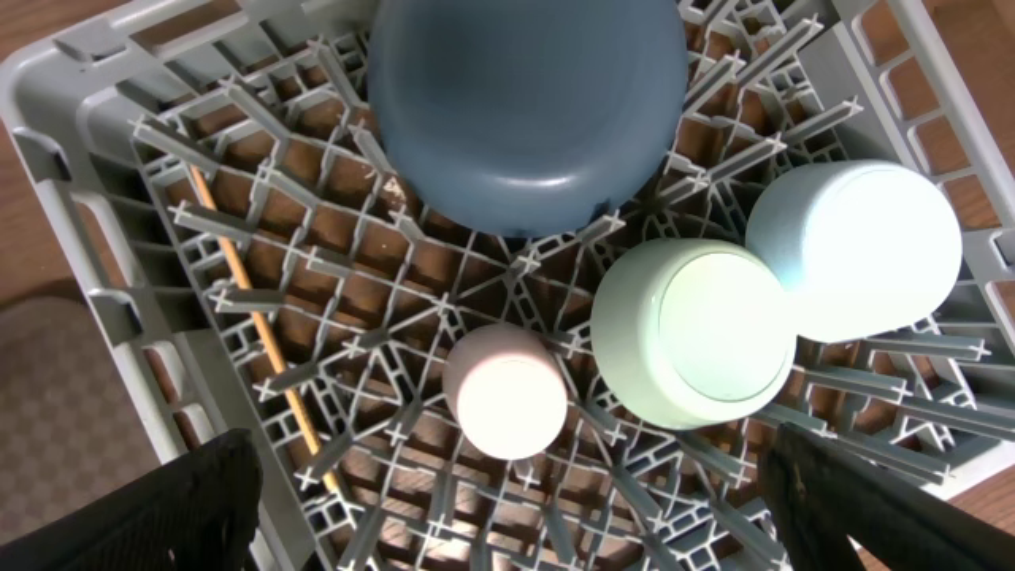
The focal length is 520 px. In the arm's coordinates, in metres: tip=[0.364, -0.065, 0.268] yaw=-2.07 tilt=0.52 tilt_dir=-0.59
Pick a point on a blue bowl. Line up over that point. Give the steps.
Blue bowl: at (527, 88)
Where the gripper would land: (487, 381)
Offset right in the image ≈ 0.020 m
Offset up in the image ≈ 0.157 m
Image right, in the arm's axes = (cos(yaw), sin(yaw)) = (cos(-2.07), sin(-2.07)) = (-0.479, -0.878)
Image up, in the arm's axes = (-sin(yaw), cos(yaw)) = (0.878, -0.479)
Move = offset right * image right + offset up * image up = 0.020 * (-0.479, -0.878) + 0.157 * (0.878, -0.479) = (0.128, -0.093) m
New position = tip + move = (0.364, -0.065) + (0.128, -0.093) = (0.492, -0.158) m
Distance to move = sqrt(0.128^2 + (-0.093)^2) = 0.158 m
Lined up before moving (within 0.02 m)? 0.158 >= 0.02, so no
